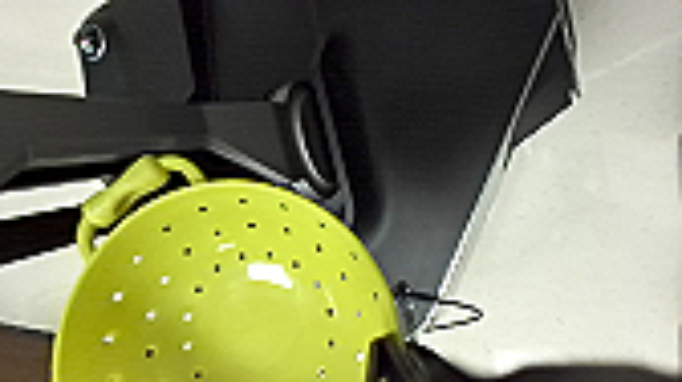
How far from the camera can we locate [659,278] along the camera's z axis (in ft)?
1.93

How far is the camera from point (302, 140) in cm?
34.6

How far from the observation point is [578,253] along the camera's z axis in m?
0.62

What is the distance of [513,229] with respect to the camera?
0.64m

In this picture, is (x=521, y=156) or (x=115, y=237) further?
(x=521, y=156)

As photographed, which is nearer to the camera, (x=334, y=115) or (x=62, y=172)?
(x=62, y=172)

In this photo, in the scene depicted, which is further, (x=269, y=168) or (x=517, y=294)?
(x=517, y=294)

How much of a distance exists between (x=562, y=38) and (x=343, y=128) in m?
0.22

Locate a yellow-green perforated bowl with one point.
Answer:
(225,306)

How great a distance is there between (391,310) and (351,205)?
0.23 meters

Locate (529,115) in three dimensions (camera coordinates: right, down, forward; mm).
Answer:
(198, -79, 382)

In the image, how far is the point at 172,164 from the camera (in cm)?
24.6

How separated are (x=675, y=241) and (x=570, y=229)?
0.14 m

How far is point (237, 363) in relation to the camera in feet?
0.48

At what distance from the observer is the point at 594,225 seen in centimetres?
60.4

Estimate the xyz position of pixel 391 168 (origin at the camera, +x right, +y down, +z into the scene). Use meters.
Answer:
(0.054, -0.023, 0.381)

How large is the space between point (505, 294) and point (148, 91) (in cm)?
68.0

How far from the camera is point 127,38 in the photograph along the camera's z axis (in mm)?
535
